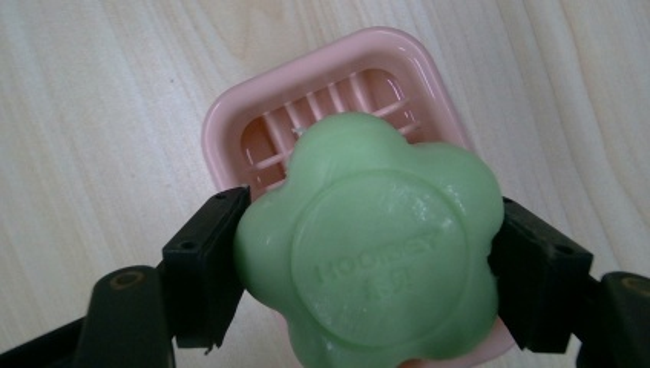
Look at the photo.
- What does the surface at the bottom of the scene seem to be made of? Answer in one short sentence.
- It seems to be made of light-coloured wood or a wood-look laminate.
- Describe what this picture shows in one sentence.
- A black two-jaw gripper holds a green, flower-shaped bar that looks like soap above a pink slatted dish on a pale wood-grain surface.
- State how much farther from the camera the spot at pixel (x=532, y=91) is than the spot at pixel (x=388, y=37). Measure in cm. Answer in JSON.
- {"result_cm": 3.1}
- What's the depth to the green flower-shaped soap bar at (x=371, y=249), in cm? Answer in JSON.
- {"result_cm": 6.7}
- From this vantage point, how far off is the spot at pixel (x=22, y=166), in cm? Answer in JSON.
- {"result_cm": 14.9}
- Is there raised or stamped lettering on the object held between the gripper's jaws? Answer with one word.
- Yes
- What distance separates the spot at pixel (x=532, y=94) from the camera, in cm? Answer in JSON.
- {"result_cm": 14.1}
